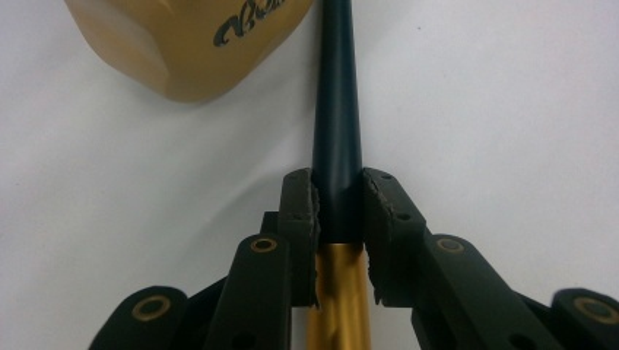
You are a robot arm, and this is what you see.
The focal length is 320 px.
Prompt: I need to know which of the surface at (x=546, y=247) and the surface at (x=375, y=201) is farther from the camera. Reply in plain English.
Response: That would be the surface at (x=546, y=247).

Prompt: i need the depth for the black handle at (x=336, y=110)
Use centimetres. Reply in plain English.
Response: Its depth is about 8.9 centimetres.

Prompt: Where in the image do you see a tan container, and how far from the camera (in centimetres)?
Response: (x=189, y=44), 8.2 centimetres

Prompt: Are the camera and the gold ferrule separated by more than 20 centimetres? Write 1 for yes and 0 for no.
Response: 0

